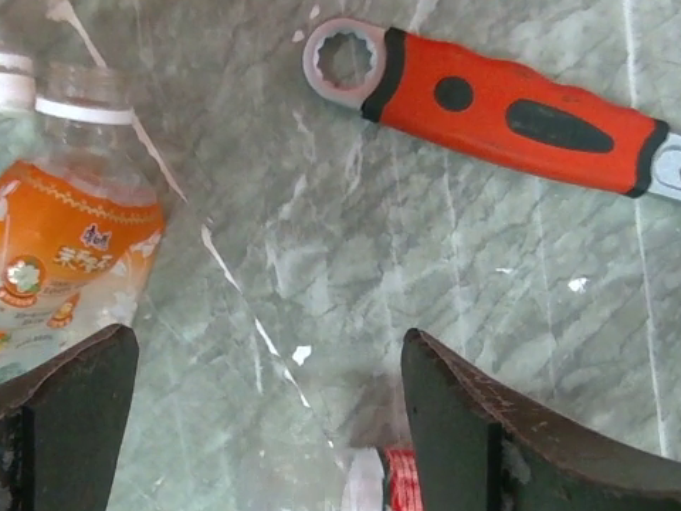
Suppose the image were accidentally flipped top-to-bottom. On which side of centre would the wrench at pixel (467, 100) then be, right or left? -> Right
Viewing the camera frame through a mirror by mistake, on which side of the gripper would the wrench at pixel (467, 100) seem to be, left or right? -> Left
